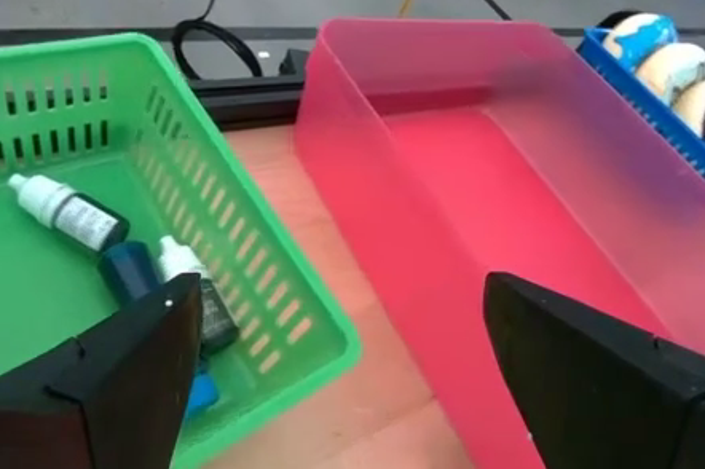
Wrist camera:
> Taking x to grow rightward, would the offset dx = x_object - x_centre for the white bottle at pixel (69, 211) be positive or negative?
(1) positive
(2) negative
2
> Measuring sideways from the white cap at pixel (43, 193), which edge of the frame, left or right, could a ruler reach only in the longest distance?
(1) right
(2) left
1
> Turned upside down, would this picture show the white bottle at pixel (69, 211) on the gripper's right?
(1) no
(2) yes
2
> Which side of the white cap at pixel (43, 193) do I put my fingers on to slide it closer to the gripper, right or left, in the camera view?
(1) left
(2) right
1
